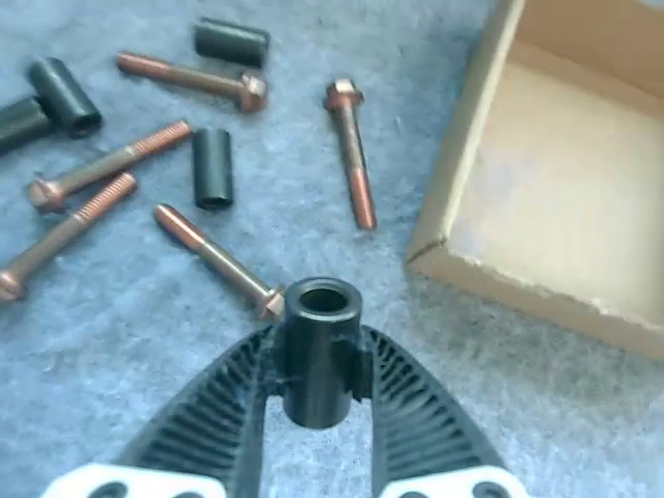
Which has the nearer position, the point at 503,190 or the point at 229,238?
the point at 229,238

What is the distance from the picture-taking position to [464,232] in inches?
9.11

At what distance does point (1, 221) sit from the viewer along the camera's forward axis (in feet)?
0.675

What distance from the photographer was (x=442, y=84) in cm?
25.4

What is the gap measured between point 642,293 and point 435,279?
10.8 centimetres

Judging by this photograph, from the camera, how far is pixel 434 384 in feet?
0.327

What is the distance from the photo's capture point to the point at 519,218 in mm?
238

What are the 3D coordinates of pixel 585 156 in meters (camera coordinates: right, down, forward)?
(0.130, -0.050, 0.253)

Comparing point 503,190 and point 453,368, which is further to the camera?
point 503,190

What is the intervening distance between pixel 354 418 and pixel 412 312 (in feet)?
0.179

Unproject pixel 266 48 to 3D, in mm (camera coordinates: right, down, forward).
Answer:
(-39, -101, 235)

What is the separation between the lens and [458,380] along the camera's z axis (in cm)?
21.6

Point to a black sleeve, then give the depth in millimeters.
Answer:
(310, 380), 112 millimeters

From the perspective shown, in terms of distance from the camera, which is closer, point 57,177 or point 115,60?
point 57,177

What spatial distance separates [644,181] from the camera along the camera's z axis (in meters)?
0.254

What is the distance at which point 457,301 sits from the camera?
0.225m

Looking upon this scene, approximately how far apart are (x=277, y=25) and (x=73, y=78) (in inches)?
4.08

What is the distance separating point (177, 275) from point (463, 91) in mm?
168
